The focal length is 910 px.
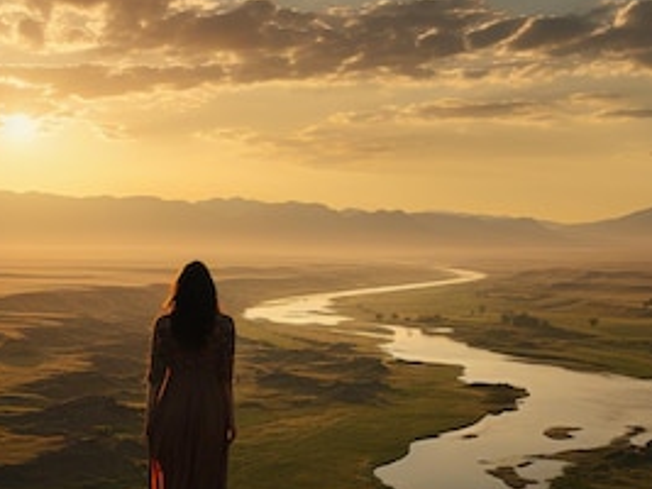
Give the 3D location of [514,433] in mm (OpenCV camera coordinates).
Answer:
(10238, 10297, 48091)

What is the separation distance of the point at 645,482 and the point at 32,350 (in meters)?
58.3

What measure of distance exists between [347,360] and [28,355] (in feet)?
90.2

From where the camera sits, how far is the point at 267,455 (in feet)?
142

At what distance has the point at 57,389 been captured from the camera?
6059 cm

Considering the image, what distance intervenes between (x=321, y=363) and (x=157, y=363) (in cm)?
6183

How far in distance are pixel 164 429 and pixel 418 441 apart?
38.0m

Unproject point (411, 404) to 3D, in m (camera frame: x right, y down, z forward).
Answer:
(5.40, 10.08, 56.12)

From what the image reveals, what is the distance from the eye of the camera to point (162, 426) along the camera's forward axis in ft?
35.7

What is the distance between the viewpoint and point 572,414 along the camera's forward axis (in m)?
53.6

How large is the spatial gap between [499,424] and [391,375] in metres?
16.7

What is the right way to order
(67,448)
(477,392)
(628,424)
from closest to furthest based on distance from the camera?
(67,448) < (628,424) < (477,392)

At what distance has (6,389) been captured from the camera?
6003 cm

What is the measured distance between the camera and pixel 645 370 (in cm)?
7066

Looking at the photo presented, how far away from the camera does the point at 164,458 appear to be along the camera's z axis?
1087cm

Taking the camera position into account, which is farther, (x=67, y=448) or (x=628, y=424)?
(x=628, y=424)

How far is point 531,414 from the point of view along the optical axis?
5383 centimetres

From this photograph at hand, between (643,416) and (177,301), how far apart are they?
4779cm

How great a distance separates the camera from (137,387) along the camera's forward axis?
213 feet

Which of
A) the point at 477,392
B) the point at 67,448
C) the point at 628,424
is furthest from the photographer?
the point at 477,392

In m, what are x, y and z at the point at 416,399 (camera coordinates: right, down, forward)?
(5.88, 10.07, 57.79)

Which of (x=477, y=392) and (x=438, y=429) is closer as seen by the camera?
(x=438, y=429)

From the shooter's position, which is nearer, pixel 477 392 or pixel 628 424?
pixel 628 424
